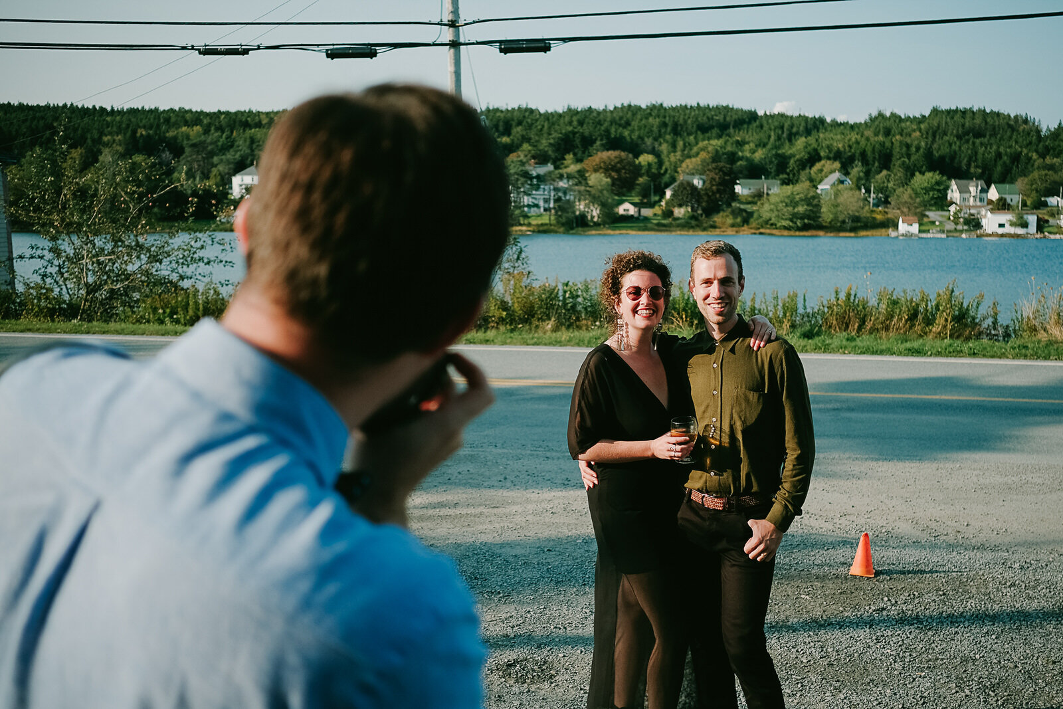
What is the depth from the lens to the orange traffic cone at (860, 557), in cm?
563.7
